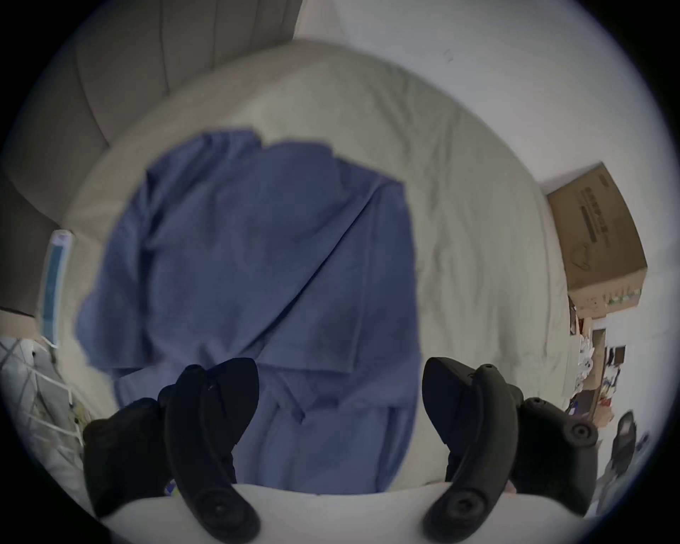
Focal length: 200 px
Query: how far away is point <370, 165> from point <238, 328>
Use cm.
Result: Looks like 24.2 centimeters.
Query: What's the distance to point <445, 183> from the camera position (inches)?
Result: Depth: 11.1 inches.
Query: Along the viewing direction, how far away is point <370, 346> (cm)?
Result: About 18.8 centimeters.
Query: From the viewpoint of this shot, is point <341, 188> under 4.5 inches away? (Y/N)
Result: N
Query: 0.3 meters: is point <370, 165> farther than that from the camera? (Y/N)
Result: N
